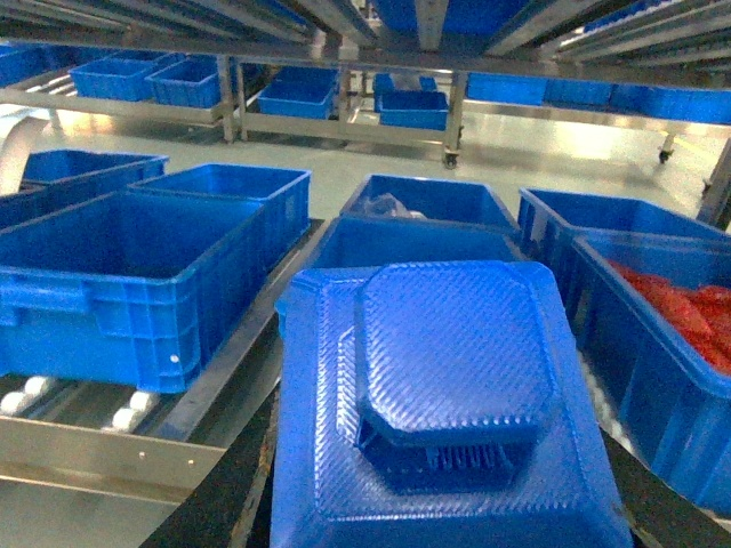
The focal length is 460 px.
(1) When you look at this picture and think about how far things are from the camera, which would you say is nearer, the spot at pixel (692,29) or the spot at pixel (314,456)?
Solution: the spot at pixel (314,456)
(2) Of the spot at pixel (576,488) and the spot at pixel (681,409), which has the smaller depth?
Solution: the spot at pixel (576,488)
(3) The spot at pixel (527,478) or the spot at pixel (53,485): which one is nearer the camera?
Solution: the spot at pixel (527,478)
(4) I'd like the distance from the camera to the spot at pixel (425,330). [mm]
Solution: 64 mm
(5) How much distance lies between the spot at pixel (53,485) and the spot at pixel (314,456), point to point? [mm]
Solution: 625 mm
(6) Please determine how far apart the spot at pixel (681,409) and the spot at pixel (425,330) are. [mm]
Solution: 532 mm
